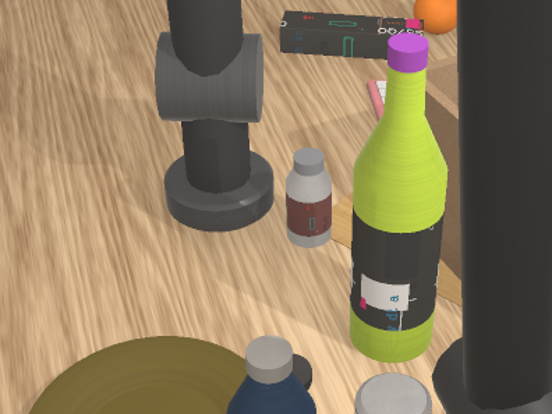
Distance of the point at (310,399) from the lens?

I'd say 67.7 centimetres.

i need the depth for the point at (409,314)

Maybe 85.6 centimetres.

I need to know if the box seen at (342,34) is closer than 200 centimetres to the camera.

yes

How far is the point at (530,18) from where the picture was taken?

That's 39.7 centimetres.

